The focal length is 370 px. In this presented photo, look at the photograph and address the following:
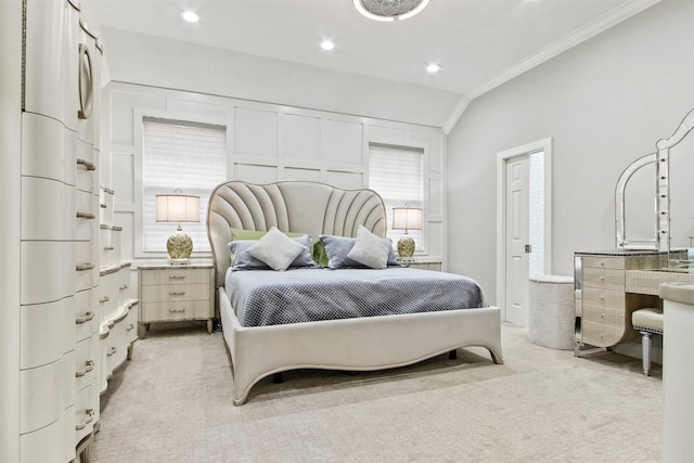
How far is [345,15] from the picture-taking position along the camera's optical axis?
3250mm

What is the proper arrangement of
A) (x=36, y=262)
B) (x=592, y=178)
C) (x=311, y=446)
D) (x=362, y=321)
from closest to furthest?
(x=36, y=262) → (x=311, y=446) → (x=362, y=321) → (x=592, y=178)

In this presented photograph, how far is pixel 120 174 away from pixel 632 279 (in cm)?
470

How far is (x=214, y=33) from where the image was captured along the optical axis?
139 inches

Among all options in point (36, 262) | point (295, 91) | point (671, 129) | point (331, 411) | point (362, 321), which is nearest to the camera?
point (36, 262)

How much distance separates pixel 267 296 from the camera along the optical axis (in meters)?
2.26

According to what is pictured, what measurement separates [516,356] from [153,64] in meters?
4.44

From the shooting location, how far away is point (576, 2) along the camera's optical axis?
3059 mm

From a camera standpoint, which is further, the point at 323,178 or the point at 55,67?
the point at 323,178

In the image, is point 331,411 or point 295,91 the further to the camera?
point 295,91

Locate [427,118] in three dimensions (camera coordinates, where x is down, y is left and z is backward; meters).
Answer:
(-1.58, -1.13, -5.19)

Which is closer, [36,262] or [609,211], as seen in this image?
[36,262]

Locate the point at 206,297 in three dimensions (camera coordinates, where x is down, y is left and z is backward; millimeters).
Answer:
(677, 1437, -3781)

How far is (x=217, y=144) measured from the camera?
14.2 ft

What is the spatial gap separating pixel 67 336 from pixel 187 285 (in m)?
2.70

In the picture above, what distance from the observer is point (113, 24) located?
11.2ft

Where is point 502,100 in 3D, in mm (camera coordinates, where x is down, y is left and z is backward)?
(-1575, -1868, -4438)

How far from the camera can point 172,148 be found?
163 inches

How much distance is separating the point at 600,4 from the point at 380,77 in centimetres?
224

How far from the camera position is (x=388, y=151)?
5176 millimetres

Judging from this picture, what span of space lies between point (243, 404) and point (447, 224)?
403 centimetres

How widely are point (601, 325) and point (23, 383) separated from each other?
3.37 m

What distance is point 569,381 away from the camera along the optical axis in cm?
247
